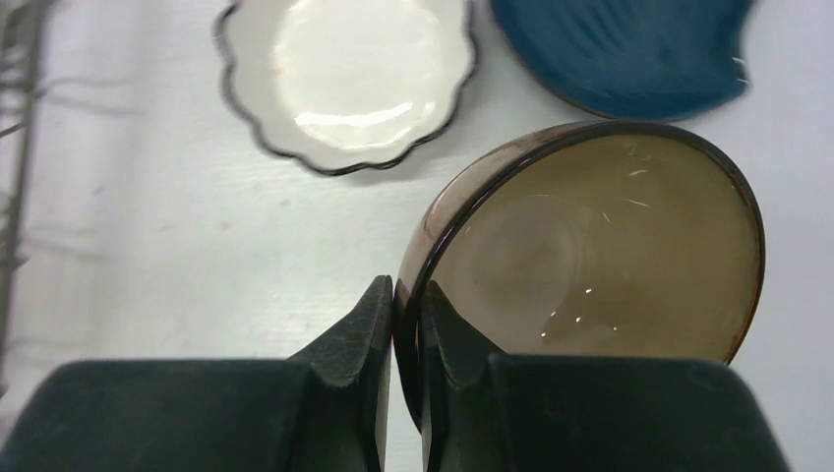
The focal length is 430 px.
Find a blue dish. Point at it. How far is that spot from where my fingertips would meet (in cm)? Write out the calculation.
Where the fingertips would meet: at (405, 287), depth ~ 14.9 cm
Blue dish: at (638, 58), depth ~ 24.4 cm
Ahead = object depth - fingertip depth = 24.4 - 14.9 = 9.5 cm
Right of the fingertips ~ 13.3 cm
Down from the fingertips ~ -12.0 cm
Straight-line distance = sqrt(ahead**2 + right**2 + down**2) = sqrt(9.5**2 + 13.3**2 + (-12.0)**2) = 20.3 cm
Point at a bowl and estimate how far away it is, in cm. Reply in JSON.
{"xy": [586, 245], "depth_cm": 17.8}
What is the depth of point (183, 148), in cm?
28.4
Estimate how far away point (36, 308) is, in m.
0.301
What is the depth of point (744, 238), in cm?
14.4
